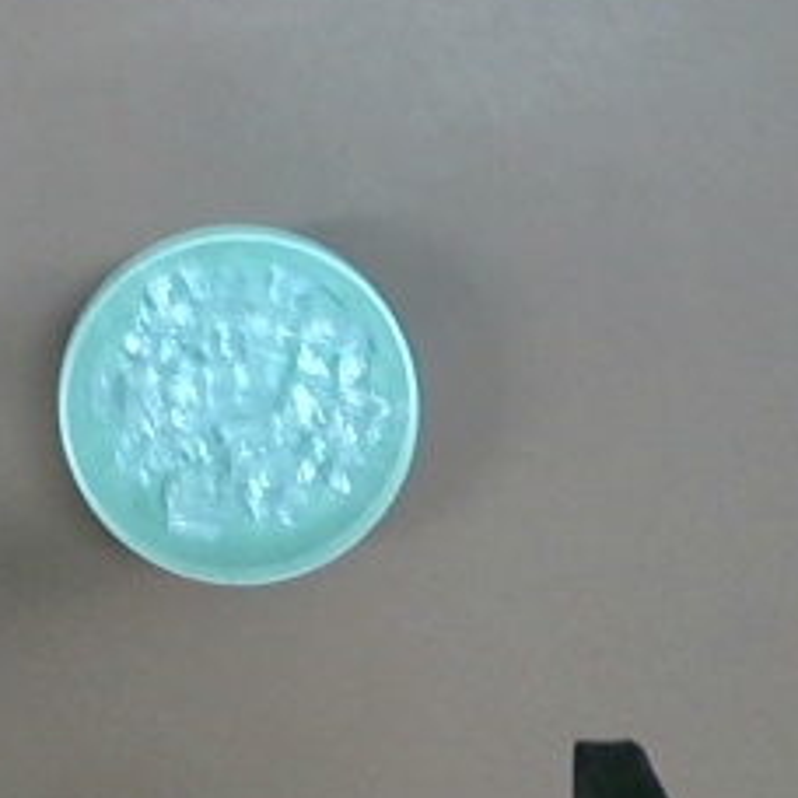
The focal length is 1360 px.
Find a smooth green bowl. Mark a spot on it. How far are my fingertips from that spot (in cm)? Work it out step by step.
Where the fingertips would meet: at (216, 782), depth ≈ 16.4 cm
Smooth green bowl: at (253, 554), depth ≈ 53.3 cm
Forward = object depth - fingertip depth = 53.3 - 16.4 = 36.9 cm
Right of the fingertips ≈ -0.9 cm
Down from the fingertips ≈ 4.5 cm
Straight-line distance = √(forward² + right² + down²) = √(36.9² + (-0.9)² + 4.5²) = 37.2 cm
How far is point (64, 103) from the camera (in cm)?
54.6
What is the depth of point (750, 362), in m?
0.566
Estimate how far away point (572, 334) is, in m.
0.563
